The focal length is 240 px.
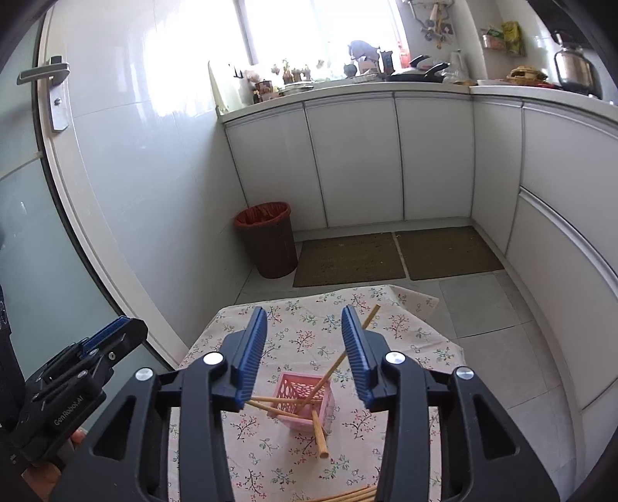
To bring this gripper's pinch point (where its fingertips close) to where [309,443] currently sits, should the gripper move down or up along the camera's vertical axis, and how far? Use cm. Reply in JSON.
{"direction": "down", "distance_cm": 27.2}

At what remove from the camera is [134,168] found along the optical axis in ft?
1.679

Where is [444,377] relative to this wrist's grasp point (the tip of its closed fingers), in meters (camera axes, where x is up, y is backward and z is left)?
(-0.011, 0.058, -0.053)

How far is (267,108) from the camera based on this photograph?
3.020 ft

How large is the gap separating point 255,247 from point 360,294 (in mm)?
618

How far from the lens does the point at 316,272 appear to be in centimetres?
110.0

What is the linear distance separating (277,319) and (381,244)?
2.652 feet

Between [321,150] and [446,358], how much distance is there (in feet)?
3.141

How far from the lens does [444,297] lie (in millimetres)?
801

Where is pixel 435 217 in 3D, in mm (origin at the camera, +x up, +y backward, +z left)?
(198, -1124, -696)

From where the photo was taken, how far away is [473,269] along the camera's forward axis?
86.8cm

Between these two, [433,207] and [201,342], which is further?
[433,207]

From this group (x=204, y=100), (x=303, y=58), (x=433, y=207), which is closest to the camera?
(x=204, y=100)

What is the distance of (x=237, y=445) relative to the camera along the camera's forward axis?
30.5cm

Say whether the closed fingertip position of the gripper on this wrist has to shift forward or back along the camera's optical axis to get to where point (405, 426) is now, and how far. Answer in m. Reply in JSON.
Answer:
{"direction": "back", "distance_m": 0.081}

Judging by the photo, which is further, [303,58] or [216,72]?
[303,58]

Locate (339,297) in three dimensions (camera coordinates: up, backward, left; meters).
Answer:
(-0.101, -0.549, -0.080)

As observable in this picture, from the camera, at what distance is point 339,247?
1.226 metres

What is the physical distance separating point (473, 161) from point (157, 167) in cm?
134.4

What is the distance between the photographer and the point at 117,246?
367 millimetres

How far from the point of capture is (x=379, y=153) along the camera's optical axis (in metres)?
0.980

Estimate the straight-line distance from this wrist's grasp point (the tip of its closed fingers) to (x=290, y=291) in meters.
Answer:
0.913

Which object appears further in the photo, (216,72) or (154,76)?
(216,72)

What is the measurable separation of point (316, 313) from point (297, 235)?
0.826 m

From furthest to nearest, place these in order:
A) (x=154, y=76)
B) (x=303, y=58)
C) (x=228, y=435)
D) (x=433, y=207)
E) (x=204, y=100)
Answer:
(x=303, y=58)
(x=433, y=207)
(x=204, y=100)
(x=154, y=76)
(x=228, y=435)

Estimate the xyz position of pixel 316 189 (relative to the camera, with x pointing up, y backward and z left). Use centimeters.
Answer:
(32.1, -113.4, -5.6)

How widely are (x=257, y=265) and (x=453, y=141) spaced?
3.689ft
